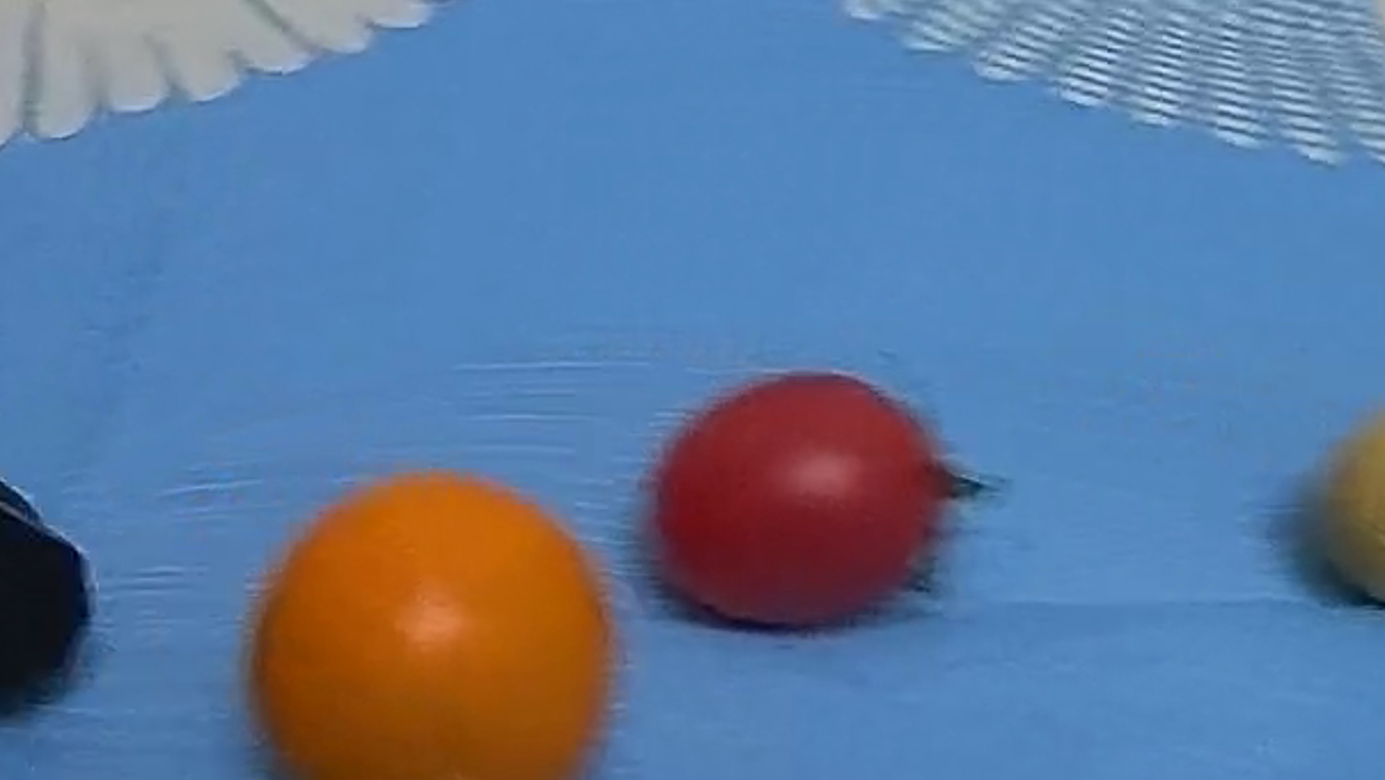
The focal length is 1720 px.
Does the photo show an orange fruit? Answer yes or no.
Yes.
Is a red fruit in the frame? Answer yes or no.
Yes.
